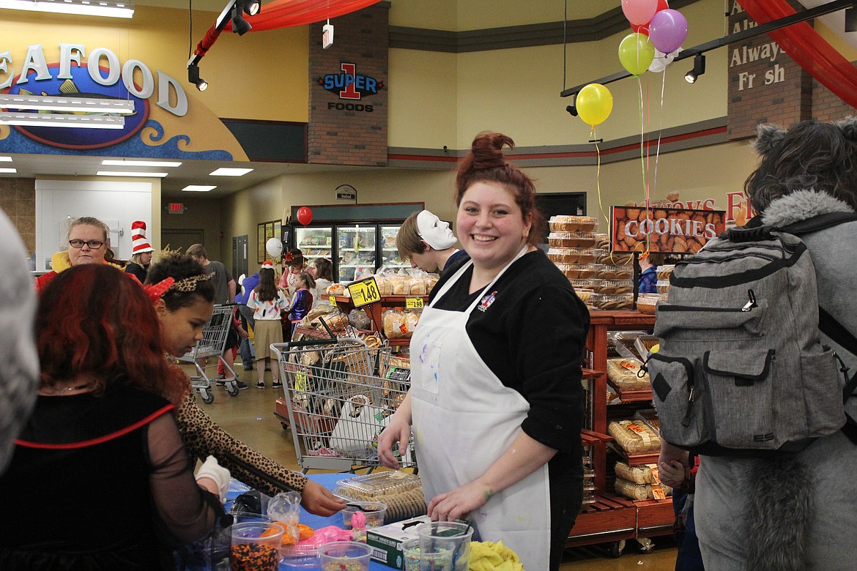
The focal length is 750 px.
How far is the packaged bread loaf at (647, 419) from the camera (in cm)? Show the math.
Endpoints: (633, 415), (659, 433)
True size ~ 18.2 cm
Apparent size = sqrt((659 - 633)**2 + (433 - 415)**2) = 32 px
Distance from the camera = focal length * true size / apparent size = 750 * 18.2 / 32 = 426.6 cm
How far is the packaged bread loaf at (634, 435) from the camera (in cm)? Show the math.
Endpoints: (611, 436), (659, 436)
True size ~ 26.8 cm
Apparent size = 659 - 611 = 48 px
Distance from the camera = focal length * true size / apparent size = 750 * 26.8 / 48 = 418.8 cm
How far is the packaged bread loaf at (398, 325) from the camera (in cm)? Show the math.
Endpoints: (382, 319), (418, 319)
True size ~ 23.0 cm
Apparent size = 418 - 382 = 36 px
Distance from the camera = focal length * true size / apparent size = 750 * 23.0 / 36 = 479.2 cm
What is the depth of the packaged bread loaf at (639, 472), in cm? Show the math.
Endpoints: (615, 474), (656, 476)
True size ~ 22.6 cm
Apparent size = sqrt((656 - 615)**2 + (476 - 474)**2) = 41 px
Distance from the camera = focal length * true size / apparent size = 750 * 22.6 / 41 = 413.4 cm
